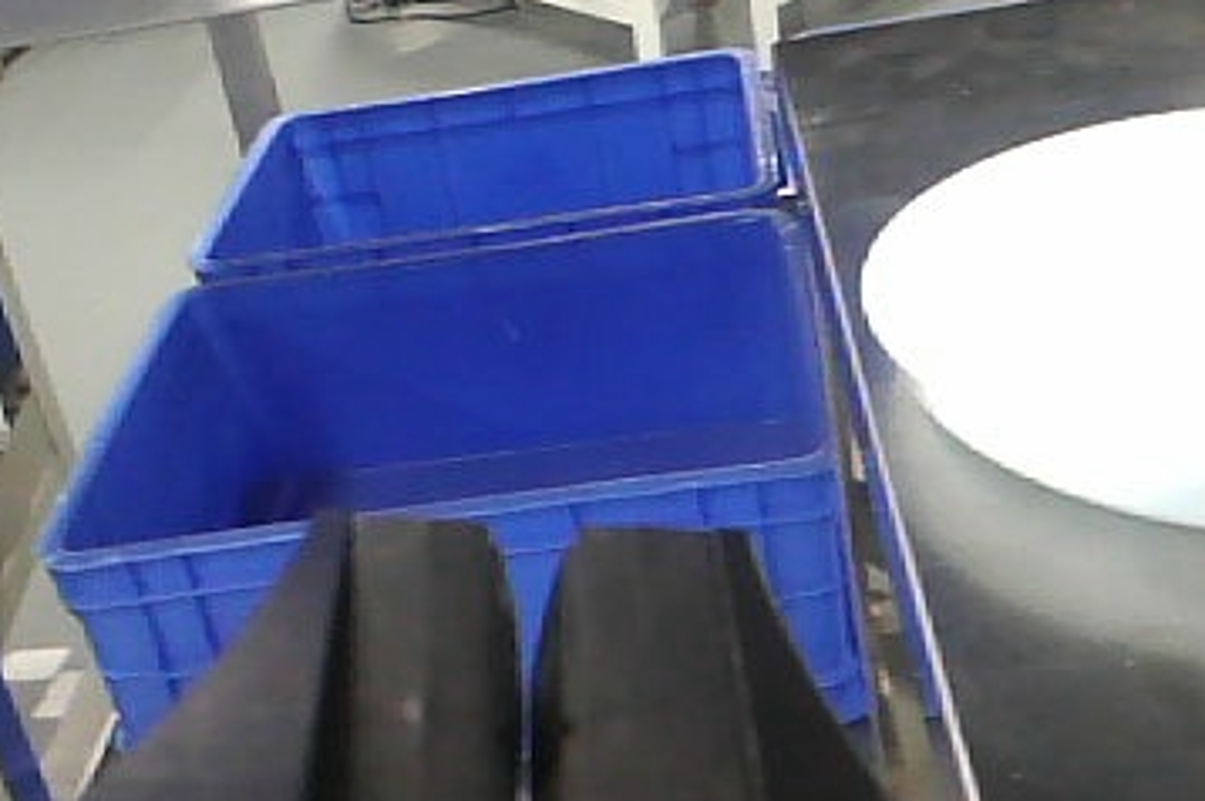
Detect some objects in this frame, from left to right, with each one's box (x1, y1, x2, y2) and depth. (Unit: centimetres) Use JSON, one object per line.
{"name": "blue plastic crate", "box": [44, 212, 868, 740], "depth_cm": 115.5}
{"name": "blue plastic crate", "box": [192, 50, 778, 279], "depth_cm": 143.6}

